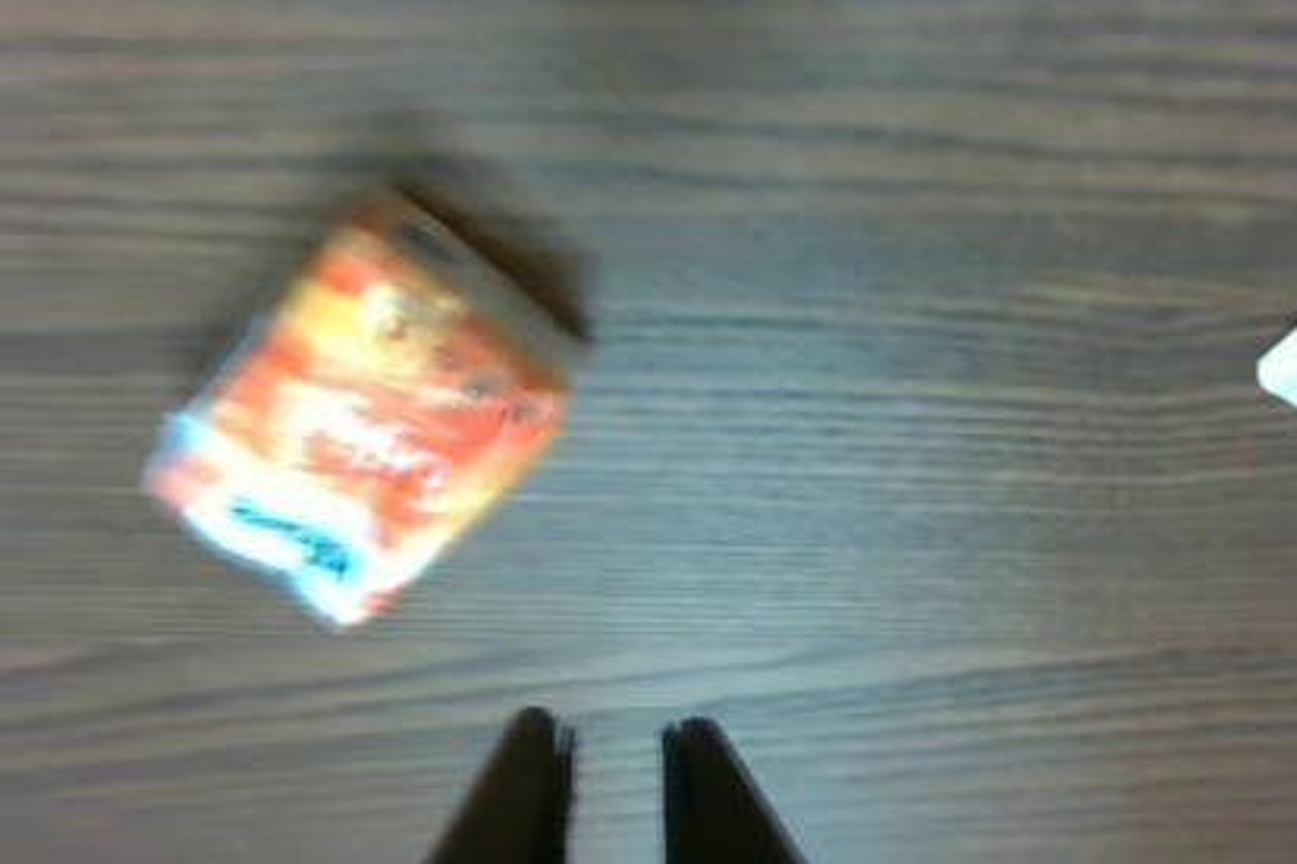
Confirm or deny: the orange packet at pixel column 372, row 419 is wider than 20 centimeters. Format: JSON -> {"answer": false}
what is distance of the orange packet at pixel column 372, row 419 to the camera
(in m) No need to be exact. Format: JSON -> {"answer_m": 0.18}
